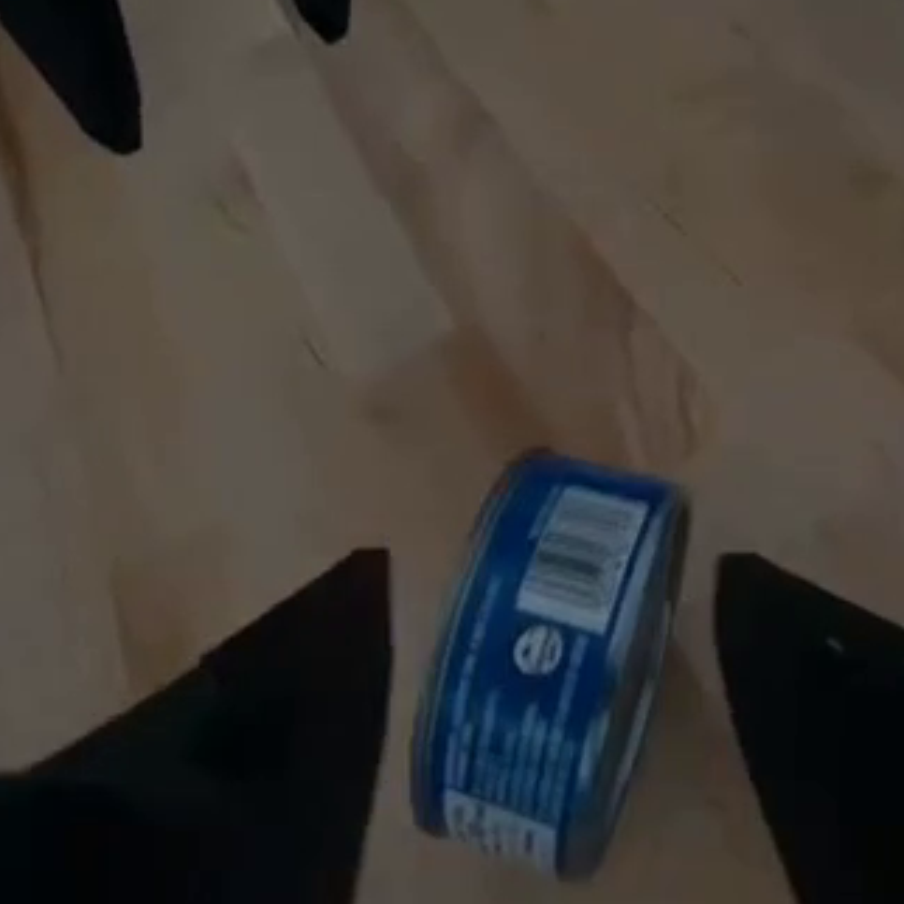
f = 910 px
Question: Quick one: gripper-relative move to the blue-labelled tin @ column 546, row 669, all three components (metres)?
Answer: Left: 0.001 m, down: 0.028 m, forward: 0.027 m.

